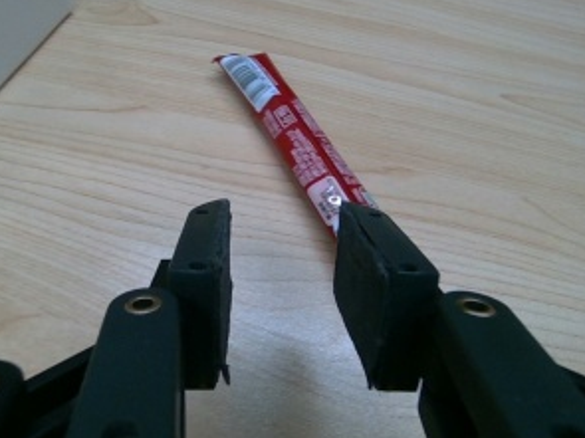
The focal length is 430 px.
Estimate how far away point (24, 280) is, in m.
0.14
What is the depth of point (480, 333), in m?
0.06
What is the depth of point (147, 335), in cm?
6.3
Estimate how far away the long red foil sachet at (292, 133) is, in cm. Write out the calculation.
Physical size ~ 1.9 cm
Opposite edges: (275, 146), (314, 118)
Apparent size = sqrt((314 - 275)**2 + (146 - 118)**2) = 48 px
Depth = focal length * physical size / apparent size = 430 * 1.9 / 48 = 17.0 cm
